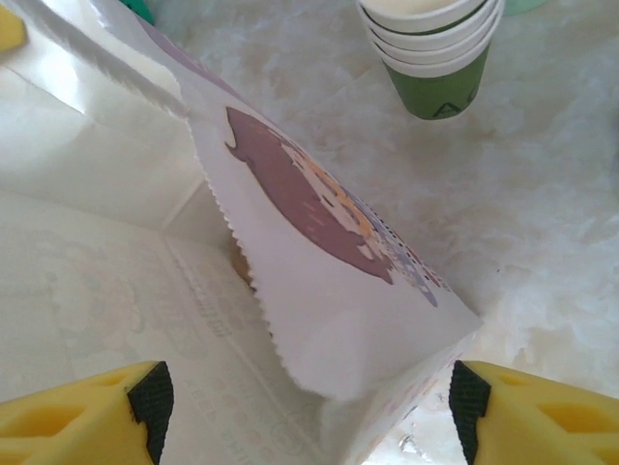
Input: Want the paper bag @ (119, 276) closer to the image centre? Push it from which side, right or left?
Output: Left
Input: If you swept your gaze across the photo from one side edge to the other, which edge, right or left, should you start from to reach the cup @ (437, 91) as early as possible?
Output: Right
Input: If the image were rotated a full 360 degrees, which side would the paper bag @ (119, 276) be on, left or right?
Output: Left
